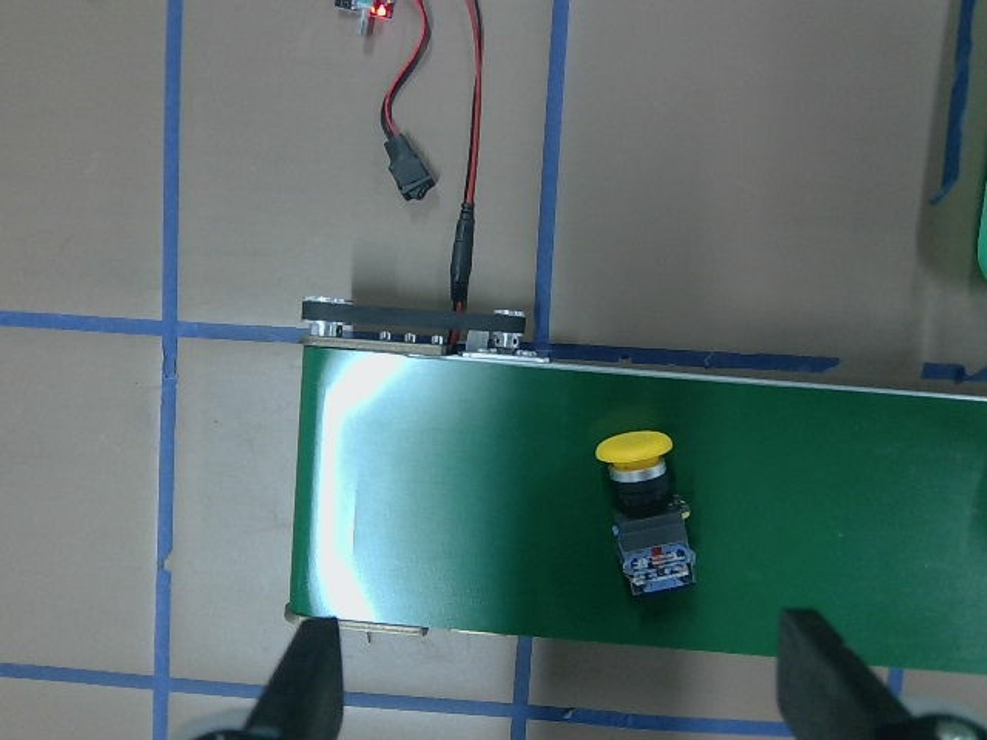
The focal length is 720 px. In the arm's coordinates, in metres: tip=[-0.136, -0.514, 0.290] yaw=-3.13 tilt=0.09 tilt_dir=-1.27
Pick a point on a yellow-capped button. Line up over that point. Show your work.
Yellow-capped button: pixel (633, 450)
Going straight down, the gripper lands at: (535, 466)
Offset right in the image ≈ 0.050 m
Offset up in the image ≈ 0.009 m
Image right, in the arm's axes = (cos(yaw), sin(yaw)) = (cos(-3.13), sin(-3.13)) = (-1.000, -0.012)
Image up, in the arm's axes = (-sin(yaw), cos(yaw)) = (0.012, -1.000)
Move = offset right · image right + offset up · image up = 0.050 · (-1.000, -0.012) + 0.009 · (0.012, -1.000) = (-0.050, -0.010) m
Target = tip + move = (-0.136, -0.514) + (-0.050, -0.010) = (-0.186, -0.524) m
Distance to move = √((-0.050)² + (-0.010)²) = 0.051 m
Lined up to begin with (within 0.02 m)? 0.051 ≥ 0.02, so no
